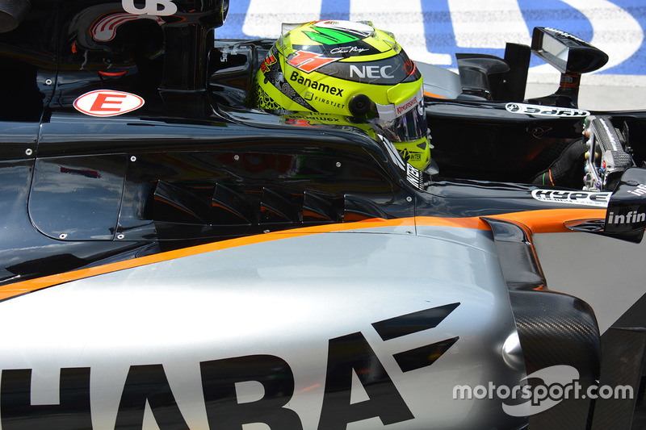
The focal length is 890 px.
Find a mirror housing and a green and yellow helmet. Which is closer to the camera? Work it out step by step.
Mirror housing: at (566, 51), depth ≈ 181.8 cm
Green and yellow helmet: at (348, 81), depth ≈ 151.7 cm
Compare the depths: 151.7 < 181.8
Closer to the camera: green and yellow helmet
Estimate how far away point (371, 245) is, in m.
1.214
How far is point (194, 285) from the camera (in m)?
1.133
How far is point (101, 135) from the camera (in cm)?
122.9
